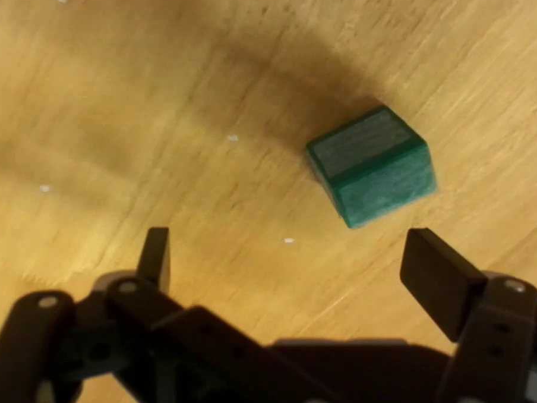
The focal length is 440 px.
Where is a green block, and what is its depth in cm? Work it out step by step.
Position in the image: (370, 159)
Edge pixels: (326, 189), (424, 140)
Size in pixels = sqrt((424 - 326)^2 + (189 - 140)^2) = 110 px
True size ≈ 4.1 cm
Depth = focal length * true size / size in pixels = 440 * 4.1 / 110 = 16.4 cm
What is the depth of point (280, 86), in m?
0.185
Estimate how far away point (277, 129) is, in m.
0.197
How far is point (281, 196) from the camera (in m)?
0.220
